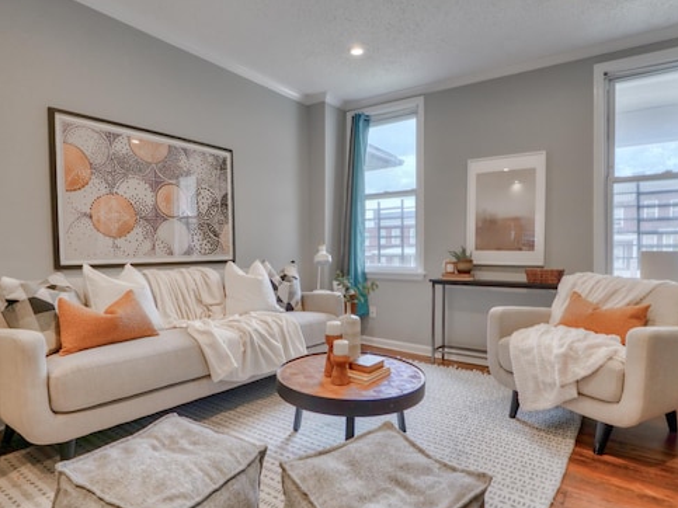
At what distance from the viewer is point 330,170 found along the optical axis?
14.7 ft

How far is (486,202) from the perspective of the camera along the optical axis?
12.5ft

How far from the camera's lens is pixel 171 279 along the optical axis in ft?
9.81

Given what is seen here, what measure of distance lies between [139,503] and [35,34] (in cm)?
268

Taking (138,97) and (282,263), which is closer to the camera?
(138,97)

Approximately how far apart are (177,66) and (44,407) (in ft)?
8.31

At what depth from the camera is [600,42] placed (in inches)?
127

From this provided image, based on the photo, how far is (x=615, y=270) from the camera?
3.34m

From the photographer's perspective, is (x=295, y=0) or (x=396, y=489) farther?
(x=295, y=0)

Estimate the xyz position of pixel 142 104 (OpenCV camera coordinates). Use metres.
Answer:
(-1.43, -1.09, 2.97)

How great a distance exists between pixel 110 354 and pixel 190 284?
1068mm

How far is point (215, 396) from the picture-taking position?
2.92m

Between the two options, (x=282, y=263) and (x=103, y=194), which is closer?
(x=103, y=194)

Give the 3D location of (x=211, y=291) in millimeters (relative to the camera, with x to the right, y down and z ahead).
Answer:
(-980, 283, 3186)

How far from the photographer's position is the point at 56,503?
1142 mm

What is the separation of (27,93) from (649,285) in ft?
12.6

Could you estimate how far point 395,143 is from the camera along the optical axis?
4.41m

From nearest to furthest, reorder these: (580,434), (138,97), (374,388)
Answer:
(374,388), (580,434), (138,97)

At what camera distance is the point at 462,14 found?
2.82m

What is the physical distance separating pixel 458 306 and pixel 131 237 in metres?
2.87

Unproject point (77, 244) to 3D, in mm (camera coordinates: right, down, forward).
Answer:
(-1664, -60, 2631)

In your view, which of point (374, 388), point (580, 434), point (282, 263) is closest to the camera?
point (374, 388)

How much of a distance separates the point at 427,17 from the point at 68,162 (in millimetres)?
2566
